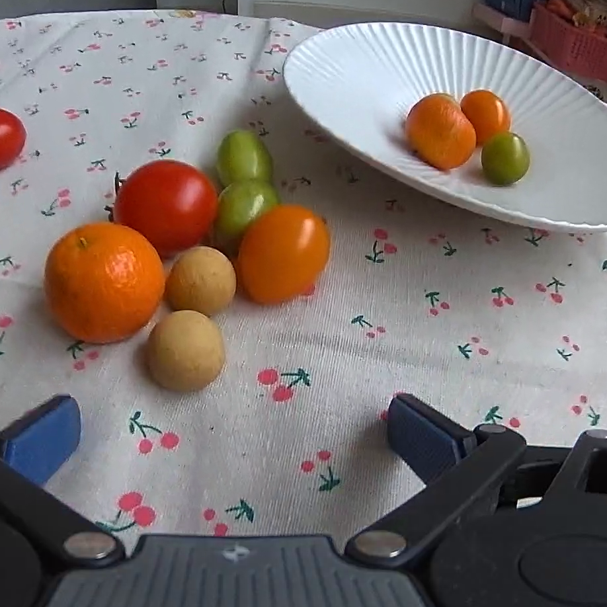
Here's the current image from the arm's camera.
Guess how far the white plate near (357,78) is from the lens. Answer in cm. 26.2 cm from the camera.
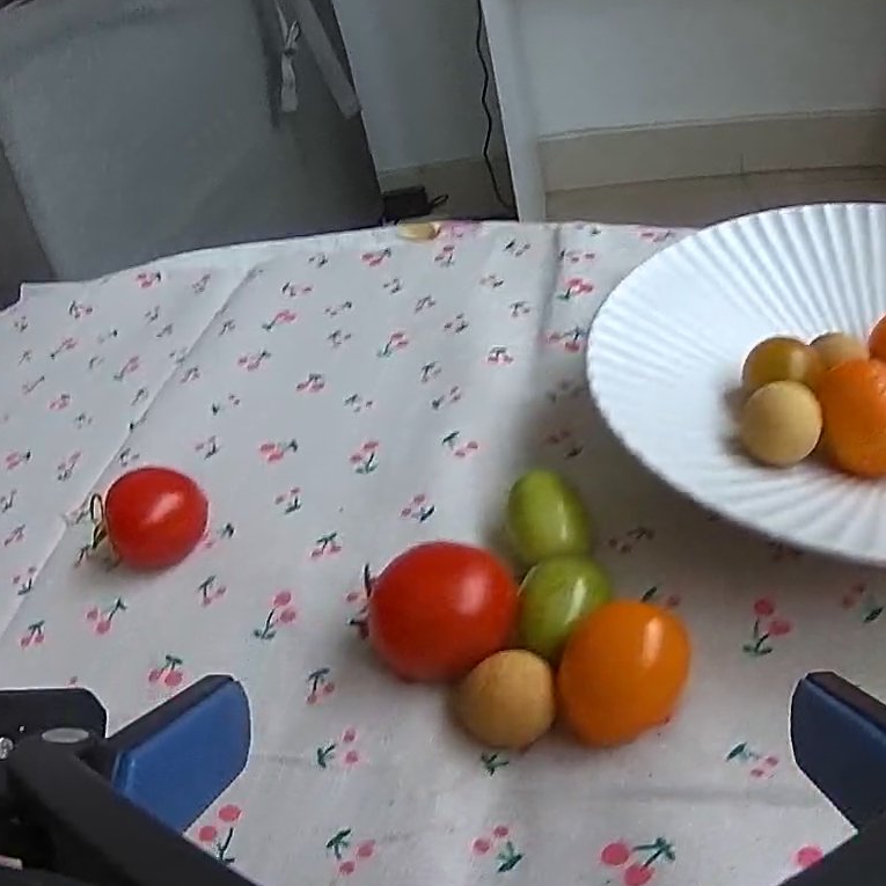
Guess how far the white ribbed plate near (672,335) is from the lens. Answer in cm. 30.5 cm from the camera.
